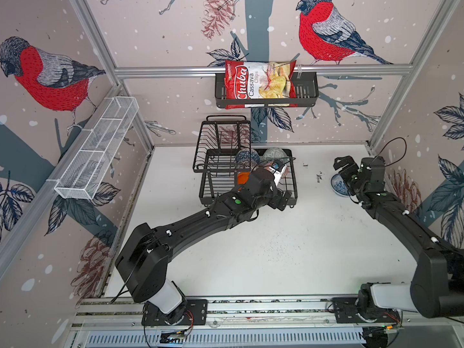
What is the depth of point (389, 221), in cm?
57.5
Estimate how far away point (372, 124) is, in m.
1.212
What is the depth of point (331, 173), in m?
1.122
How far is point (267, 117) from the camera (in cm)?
119.3
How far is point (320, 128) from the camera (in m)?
1.246
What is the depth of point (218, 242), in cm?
90.2
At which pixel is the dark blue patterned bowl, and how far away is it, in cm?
(247, 156), 114.0 cm
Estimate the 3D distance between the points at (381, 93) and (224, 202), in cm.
93.2
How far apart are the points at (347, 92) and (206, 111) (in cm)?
67.3
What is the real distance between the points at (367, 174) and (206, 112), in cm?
78.3
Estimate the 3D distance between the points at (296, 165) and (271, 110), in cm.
29.9
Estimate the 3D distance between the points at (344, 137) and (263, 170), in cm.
80.7
